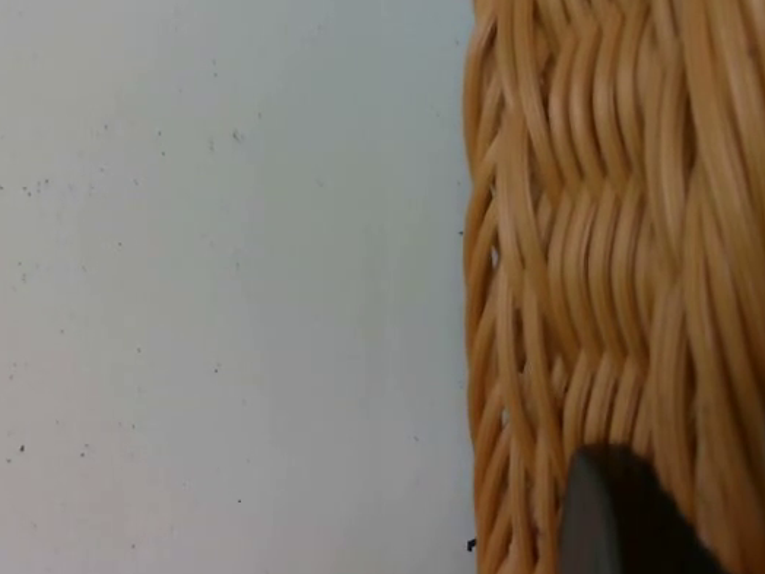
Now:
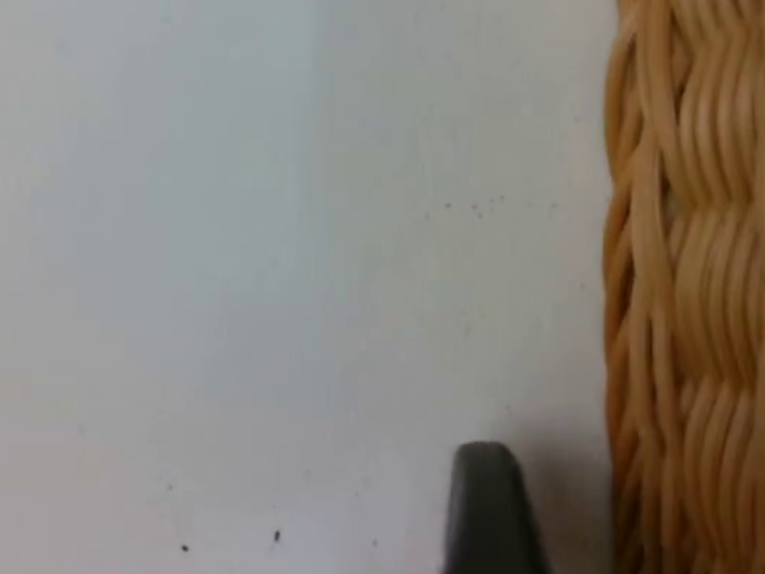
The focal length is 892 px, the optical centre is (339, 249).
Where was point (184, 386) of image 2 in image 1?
out of view
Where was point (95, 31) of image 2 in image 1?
out of view
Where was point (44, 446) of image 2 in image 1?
out of view
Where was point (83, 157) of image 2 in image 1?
out of view
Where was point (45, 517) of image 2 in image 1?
out of view
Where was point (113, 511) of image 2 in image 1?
out of view
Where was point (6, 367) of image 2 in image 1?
out of view
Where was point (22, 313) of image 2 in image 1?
out of view
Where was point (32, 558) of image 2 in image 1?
out of view
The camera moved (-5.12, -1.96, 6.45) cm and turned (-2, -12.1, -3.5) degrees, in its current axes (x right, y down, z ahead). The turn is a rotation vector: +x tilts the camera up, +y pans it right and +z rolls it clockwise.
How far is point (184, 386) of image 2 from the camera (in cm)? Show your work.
Same point in image 1: out of view, so can't triangulate
Depth by eye ≈ 14.3 cm
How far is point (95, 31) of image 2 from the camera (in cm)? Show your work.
Same point in image 1: out of view, so can't triangulate
Depth by eye ≈ 13.7 cm
